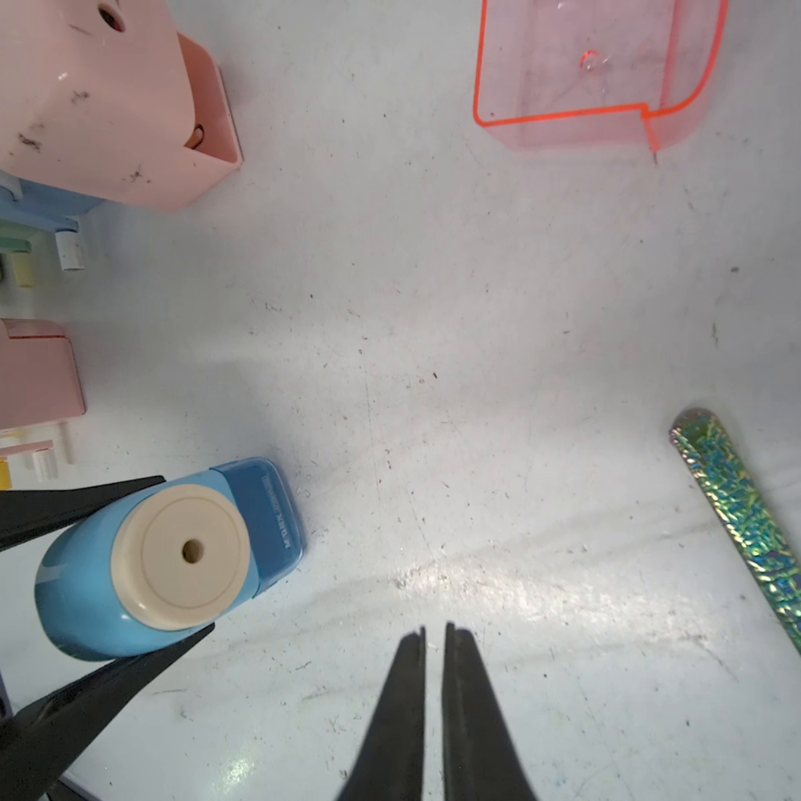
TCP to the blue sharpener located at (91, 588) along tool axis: 3.9 cm
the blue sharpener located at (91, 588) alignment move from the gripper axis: left: 11.0 cm, down: 2.5 cm
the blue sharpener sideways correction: left: 11.0 cm
